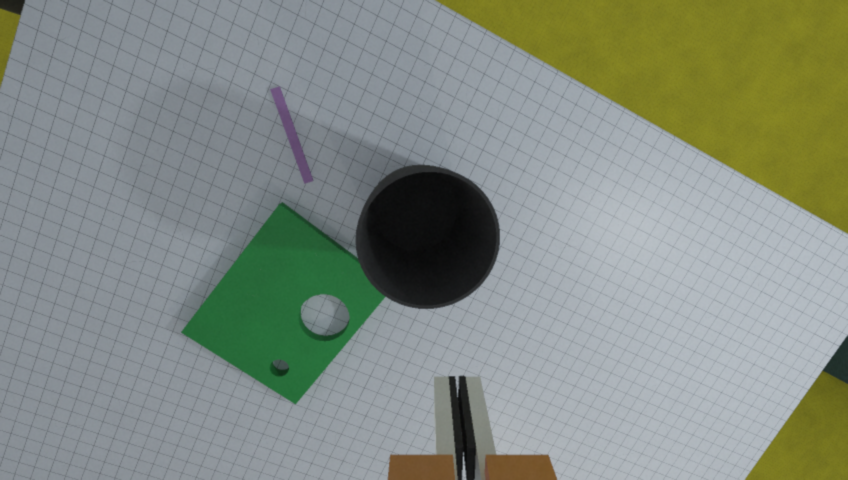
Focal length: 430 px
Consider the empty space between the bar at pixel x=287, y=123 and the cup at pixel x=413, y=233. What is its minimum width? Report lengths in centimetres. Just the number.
5.7
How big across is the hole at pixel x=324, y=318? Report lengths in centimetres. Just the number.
4.9
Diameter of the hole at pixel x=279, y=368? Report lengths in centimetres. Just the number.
1.9
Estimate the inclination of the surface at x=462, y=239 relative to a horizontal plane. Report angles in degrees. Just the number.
86
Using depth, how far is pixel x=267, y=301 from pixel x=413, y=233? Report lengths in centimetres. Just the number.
15.4
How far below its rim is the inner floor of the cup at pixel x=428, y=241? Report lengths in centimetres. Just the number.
12.6
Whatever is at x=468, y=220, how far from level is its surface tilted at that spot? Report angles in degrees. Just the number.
86
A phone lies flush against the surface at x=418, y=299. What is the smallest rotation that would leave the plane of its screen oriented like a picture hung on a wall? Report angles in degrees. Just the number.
1
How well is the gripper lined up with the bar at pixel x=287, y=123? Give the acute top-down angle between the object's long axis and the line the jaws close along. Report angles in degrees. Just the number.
74
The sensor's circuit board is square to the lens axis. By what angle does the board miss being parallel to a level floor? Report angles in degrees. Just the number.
14
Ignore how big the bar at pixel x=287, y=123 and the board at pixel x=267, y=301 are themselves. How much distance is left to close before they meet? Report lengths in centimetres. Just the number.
2.7
